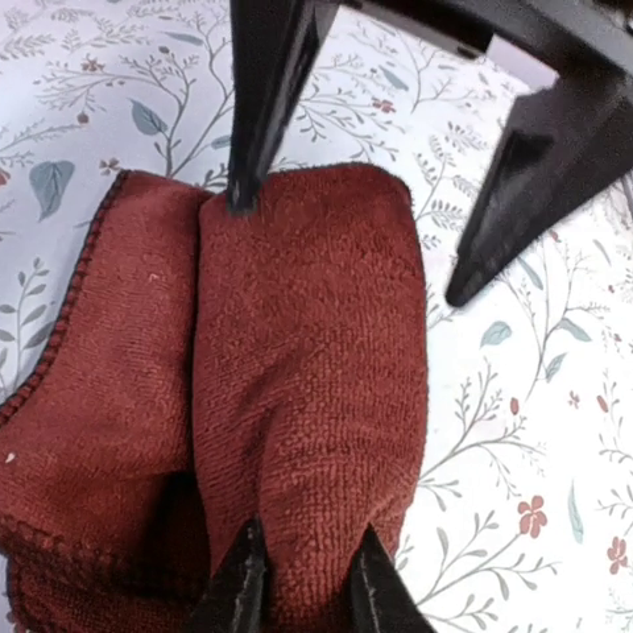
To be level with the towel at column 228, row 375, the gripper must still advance 0.023 meters.
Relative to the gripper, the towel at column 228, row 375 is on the left.
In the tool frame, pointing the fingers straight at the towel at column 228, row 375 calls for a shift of 0.018 meters left and 0.030 meters up.
